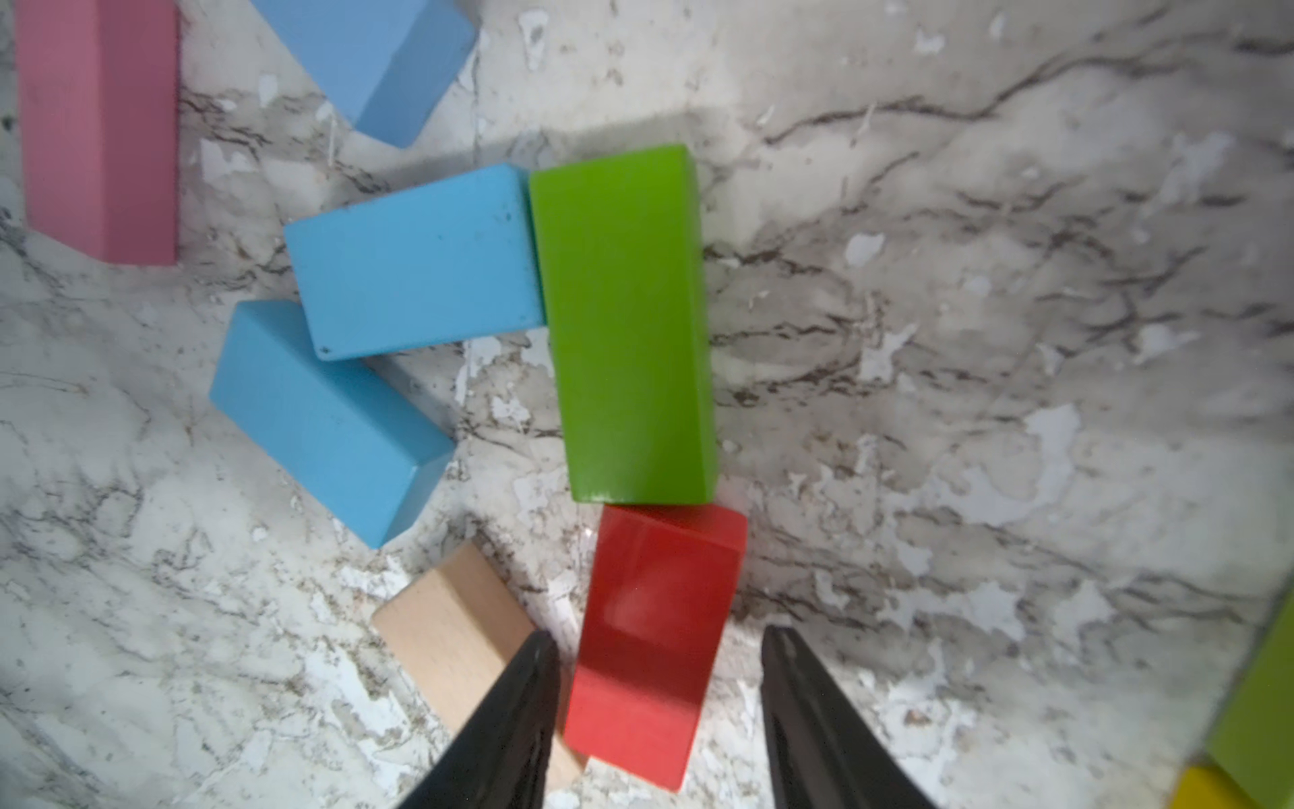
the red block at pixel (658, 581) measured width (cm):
3
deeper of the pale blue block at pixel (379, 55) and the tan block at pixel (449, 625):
tan block
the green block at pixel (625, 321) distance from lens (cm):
8
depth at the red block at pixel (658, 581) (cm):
9
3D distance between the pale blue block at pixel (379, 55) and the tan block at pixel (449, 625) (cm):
11
